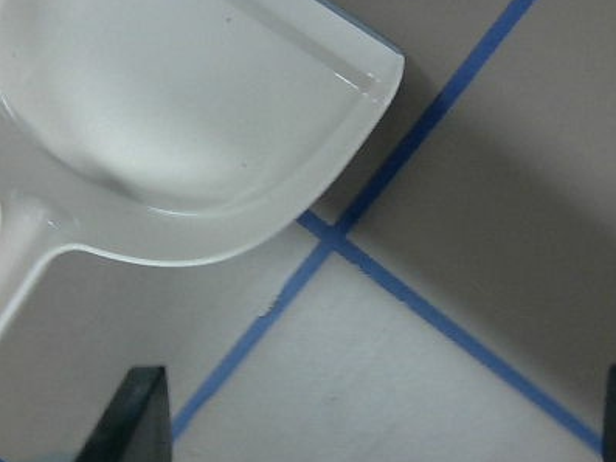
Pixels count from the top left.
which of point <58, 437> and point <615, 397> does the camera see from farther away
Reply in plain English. Probably point <58, 437>.
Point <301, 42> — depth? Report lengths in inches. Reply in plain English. 15.6 inches from the camera.
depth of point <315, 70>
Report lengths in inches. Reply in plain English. 15.7 inches.
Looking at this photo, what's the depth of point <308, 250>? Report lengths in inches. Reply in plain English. The depth is 16.8 inches.
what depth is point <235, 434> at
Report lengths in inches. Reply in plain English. 17.5 inches, roughly.
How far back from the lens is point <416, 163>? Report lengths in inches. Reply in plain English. That's 16.5 inches.
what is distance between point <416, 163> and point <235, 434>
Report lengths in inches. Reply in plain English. I get 7.8 inches.
